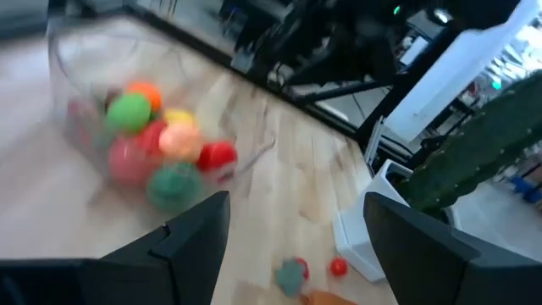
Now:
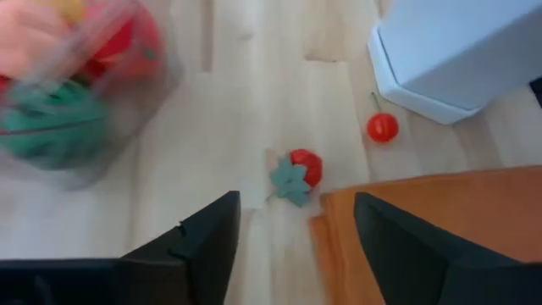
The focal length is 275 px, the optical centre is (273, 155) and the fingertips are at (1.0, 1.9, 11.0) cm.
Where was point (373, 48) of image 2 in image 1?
[336, 224]
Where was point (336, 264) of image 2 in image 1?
out of view
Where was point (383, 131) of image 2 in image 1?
[340, 268]
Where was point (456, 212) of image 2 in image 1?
out of view
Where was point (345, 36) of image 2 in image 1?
[320, 212]
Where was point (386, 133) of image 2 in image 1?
[341, 270]
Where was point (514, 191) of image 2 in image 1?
out of view
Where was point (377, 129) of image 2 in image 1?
[336, 266]
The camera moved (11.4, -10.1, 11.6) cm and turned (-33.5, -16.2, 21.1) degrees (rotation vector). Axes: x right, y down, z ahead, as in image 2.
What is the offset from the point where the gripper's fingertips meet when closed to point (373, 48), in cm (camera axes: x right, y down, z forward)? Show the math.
Same point in image 1: (336, 224)
Lens distortion: small
With the camera's turn undone = (336, 224) rotated by (33.5, 16.2, -21.1) degrees = (425, 8)
Parallax in x = 425 - 373 = 52 px
Pixels from centre = 425 - 273 = 152 px
Depth = (focal length × move right - pixels from centre × move ahead) / parallax = (275 × 11.4 - 152 × 11.6) / 52 = (3135 - 1763.2) / 52 = 1371.8 / 52 = 26.4 cm
Right of the camera ≈ 9.8 cm
Down from the camera ≈ -10.4 cm
From the fingertips = (right, down, depth) - fingertips = (9.8, -10.4, 26.4) - (1.0, 1.9, 11.0) = (8.8, -12.3, 15.4) cm
Between the fingers? no
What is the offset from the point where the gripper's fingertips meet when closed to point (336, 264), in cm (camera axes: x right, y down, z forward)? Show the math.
Same point in image 1: out of view, so can't triangulate
Estimated depth ≈ 18.7 cm
Right of the camera = (x - centre x) × depth / focal length = (336 - 273) × 18.7 / 275 = 4.3 cm
Down from the camera = (y - centre y) × depth / focal length = (264 - 155) × 18.7 / 275 = 7.4 cm
From the fingertips = (right, down, depth) - fingertips = (4.3, 7.4, 18.7) - (1.0, 1.9, 11.0) = (3.3, 5.5, 7.7) cm
Between the fingers? no
